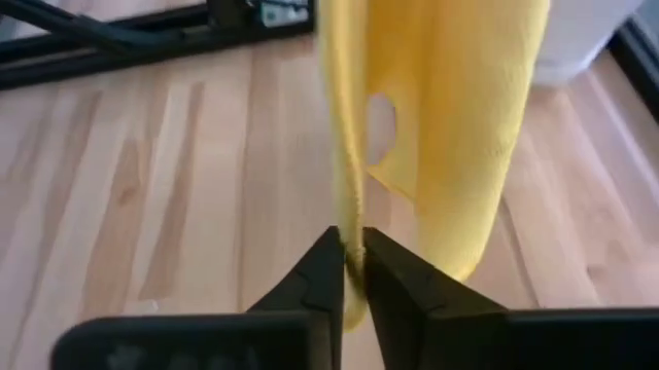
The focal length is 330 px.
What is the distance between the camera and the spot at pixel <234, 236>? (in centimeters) 28.4 centimeters
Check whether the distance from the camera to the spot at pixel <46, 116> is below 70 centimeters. yep
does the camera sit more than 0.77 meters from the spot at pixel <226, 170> nope
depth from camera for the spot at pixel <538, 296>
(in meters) 0.227 meters
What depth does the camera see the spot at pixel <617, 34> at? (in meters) 0.309 meters
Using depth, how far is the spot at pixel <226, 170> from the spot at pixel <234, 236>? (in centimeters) 6.9 centimeters
